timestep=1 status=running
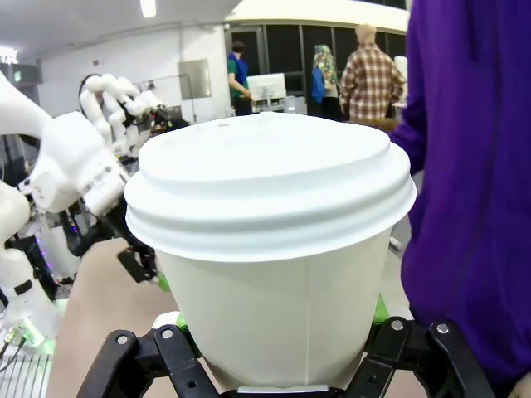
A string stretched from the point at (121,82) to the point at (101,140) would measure 227.6 centimeters.
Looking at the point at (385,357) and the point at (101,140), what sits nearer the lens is the point at (385,357).
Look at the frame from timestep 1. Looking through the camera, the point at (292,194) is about 6.2 centimeters away.
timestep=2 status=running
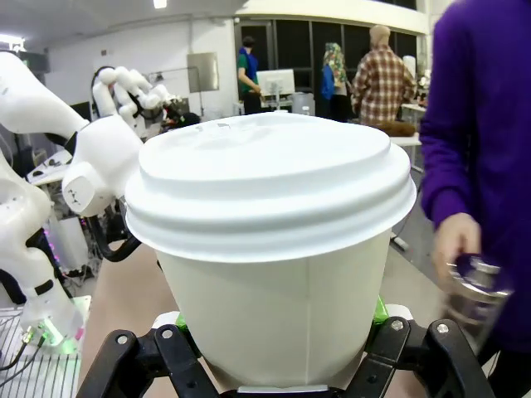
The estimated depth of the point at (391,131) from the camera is 215.1 centimeters.
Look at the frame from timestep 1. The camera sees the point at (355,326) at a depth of 8.6 centimeters.
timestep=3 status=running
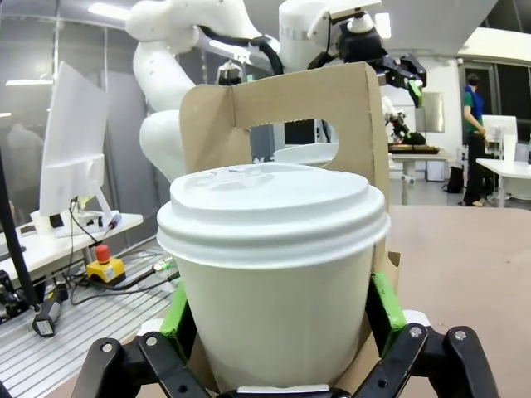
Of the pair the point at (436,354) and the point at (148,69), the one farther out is the point at (148,69).
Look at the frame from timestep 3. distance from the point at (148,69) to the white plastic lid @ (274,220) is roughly 69.7 centimeters
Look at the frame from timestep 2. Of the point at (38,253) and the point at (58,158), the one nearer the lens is the point at (38,253).
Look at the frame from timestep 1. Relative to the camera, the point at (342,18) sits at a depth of 572.8 centimeters.
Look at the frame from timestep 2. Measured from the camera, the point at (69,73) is 491.1 centimeters away.
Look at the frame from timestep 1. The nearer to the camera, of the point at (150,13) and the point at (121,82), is the point at (121,82).
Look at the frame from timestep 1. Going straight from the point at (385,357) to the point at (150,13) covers 541.6 centimeters.
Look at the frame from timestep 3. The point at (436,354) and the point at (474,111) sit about 436.6 centimeters from each other.
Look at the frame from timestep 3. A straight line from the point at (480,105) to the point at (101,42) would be 474.5 centimeters long.
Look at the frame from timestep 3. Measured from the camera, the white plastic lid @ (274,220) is 7.3 centimeters away.
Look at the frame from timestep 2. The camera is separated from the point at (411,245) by 228.9 centimeters.
